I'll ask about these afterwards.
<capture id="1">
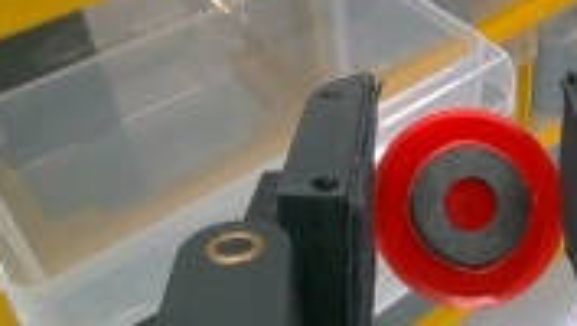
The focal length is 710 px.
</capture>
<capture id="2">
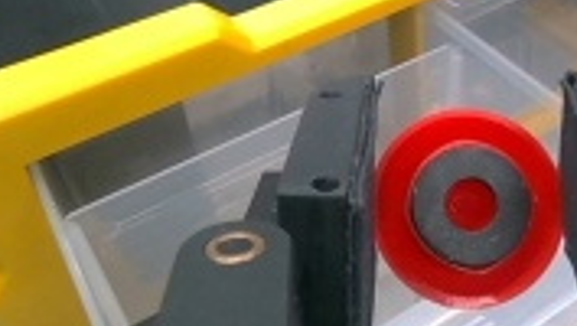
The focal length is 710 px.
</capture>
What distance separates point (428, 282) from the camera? 89mm from the camera.
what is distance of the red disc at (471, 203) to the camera Looks like 88mm.
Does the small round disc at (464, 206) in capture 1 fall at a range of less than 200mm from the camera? yes
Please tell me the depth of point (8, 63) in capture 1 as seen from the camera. I'd say 206mm.
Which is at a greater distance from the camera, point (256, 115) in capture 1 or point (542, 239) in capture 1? Probably point (256, 115) in capture 1.
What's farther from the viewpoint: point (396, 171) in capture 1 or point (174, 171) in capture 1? Point (174, 171) in capture 1 is the more distant one.
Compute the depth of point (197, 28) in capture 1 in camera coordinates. Depth: 204mm.
